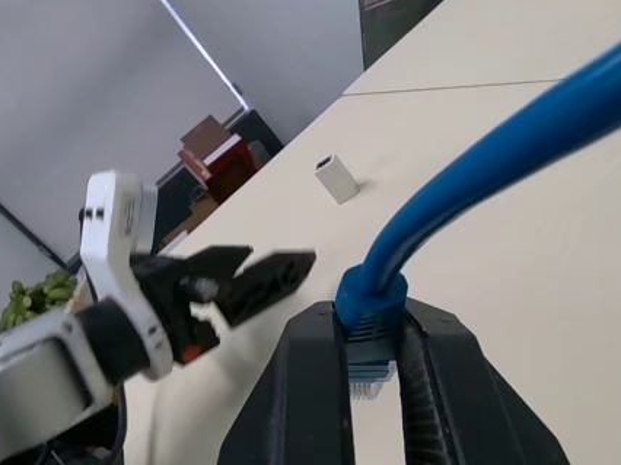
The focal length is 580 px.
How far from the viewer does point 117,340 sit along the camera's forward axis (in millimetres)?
308

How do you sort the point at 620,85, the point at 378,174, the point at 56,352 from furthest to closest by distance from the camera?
the point at 378,174, the point at 56,352, the point at 620,85

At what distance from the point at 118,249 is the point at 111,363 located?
6.3 centimetres

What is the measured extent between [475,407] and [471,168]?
0.027 metres

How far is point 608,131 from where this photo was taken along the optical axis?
0.055 metres

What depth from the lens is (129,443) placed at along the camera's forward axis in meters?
0.420

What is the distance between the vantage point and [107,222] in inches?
11.99

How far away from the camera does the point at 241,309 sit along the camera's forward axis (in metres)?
0.349

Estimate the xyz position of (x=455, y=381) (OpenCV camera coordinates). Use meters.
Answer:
(0.018, 0.018, 0.068)

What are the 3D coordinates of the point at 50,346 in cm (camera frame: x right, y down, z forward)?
(-13.3, 5.9, 28.7)

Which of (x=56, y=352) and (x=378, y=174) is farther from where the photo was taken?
(x=378, y=174)

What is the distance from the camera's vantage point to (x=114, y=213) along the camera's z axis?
30.4cm

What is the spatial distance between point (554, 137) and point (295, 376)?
0.129 ft

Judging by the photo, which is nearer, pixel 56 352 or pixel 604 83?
pixel 604 83

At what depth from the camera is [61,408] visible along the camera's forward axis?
292 mm

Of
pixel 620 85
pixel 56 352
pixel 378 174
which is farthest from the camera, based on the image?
pixel 378 174

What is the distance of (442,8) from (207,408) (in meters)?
0.586

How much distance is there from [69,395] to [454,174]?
28.7 centimetres

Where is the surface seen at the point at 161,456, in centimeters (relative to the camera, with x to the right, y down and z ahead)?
(-10.1, 15.2, 37.5)

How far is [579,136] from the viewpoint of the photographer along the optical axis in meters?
0.055

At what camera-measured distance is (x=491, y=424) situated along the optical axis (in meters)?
0.063

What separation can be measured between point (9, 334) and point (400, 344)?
285mm

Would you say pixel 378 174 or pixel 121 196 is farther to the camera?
pixel 378 174
